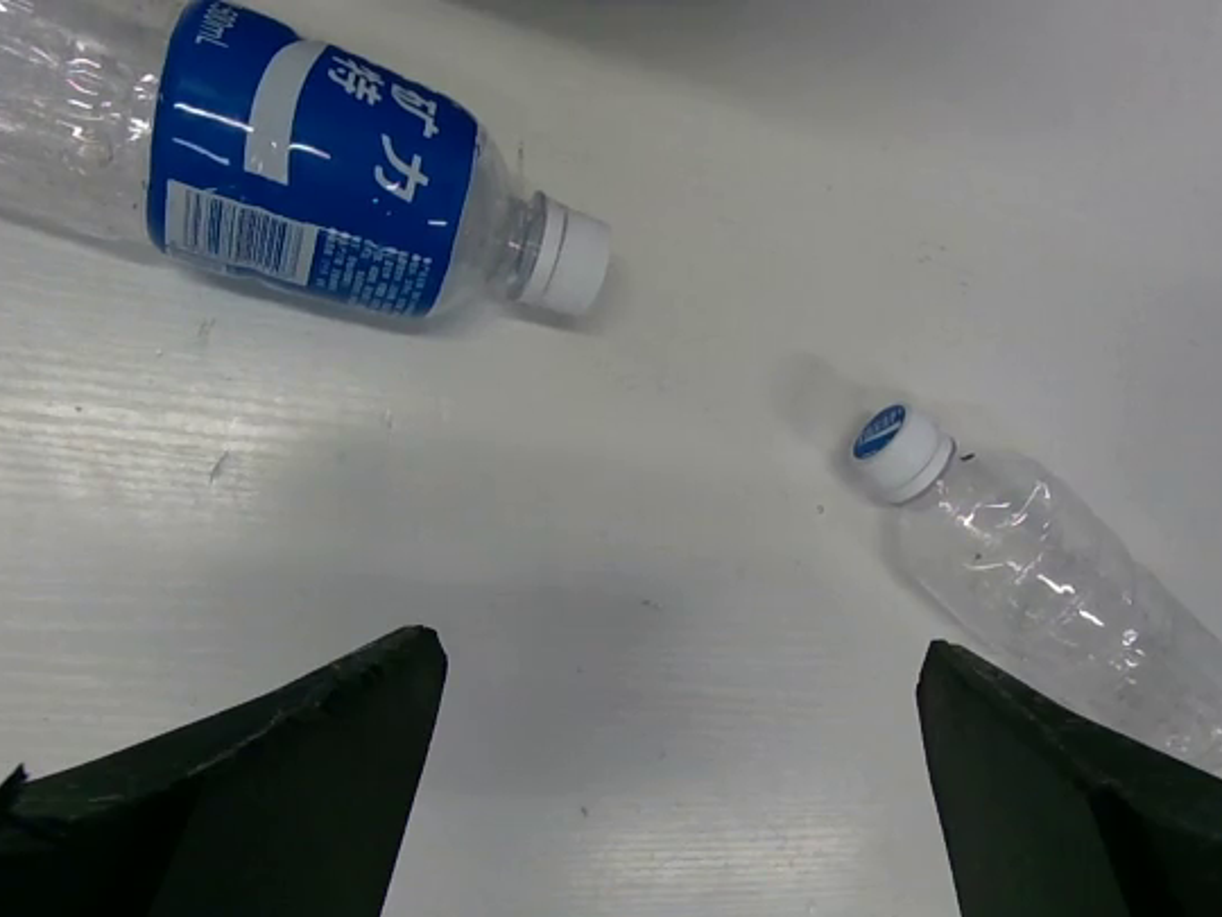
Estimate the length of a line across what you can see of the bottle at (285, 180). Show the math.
Physical size ≈ 5.9 cm
Edge pixels: (259, 279), (322, 43)
Apparent size = √((322 − 259)² + (279 − 43)²) = 244 px
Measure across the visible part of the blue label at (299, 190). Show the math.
Physical size ≈ 5.9 cm
Edge pixels: (274, 284), (338, 48)
Apparent size = √((338 − 274)² + (284 − 48)²) = 245 px
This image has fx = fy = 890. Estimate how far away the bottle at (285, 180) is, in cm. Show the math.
Distance = focal length × physical size ÷ apparent size = 890 × 5.9 ÷ 244 = 21.5 cm
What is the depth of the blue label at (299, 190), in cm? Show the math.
Distance = focal length × physical size ÷ apparent size = 890 × 5.9 ÷ 245 = 21.4 cm
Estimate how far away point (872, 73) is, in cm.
33.5
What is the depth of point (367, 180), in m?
0.21
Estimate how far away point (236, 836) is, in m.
0.09
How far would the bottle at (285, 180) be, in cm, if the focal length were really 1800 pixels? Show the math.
Distance = focal length × physical size ÷ apparent size = 1800 × 5.9 ÷ 244 = 43.5 cm
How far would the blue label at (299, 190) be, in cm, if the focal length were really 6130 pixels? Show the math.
Distance = focal length × physical size ÷ apparent size = 6130 × 5.9 ÷ 245 = 147.6 cm
